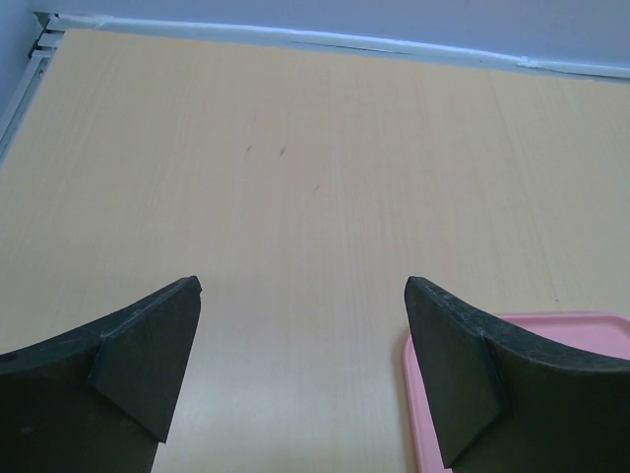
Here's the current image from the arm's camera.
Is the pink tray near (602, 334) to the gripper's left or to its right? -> Right.
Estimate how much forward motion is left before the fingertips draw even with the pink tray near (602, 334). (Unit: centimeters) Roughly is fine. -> Roughly 6 centimeters.
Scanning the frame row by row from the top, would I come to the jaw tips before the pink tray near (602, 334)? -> Yes.
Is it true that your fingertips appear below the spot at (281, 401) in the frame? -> No.
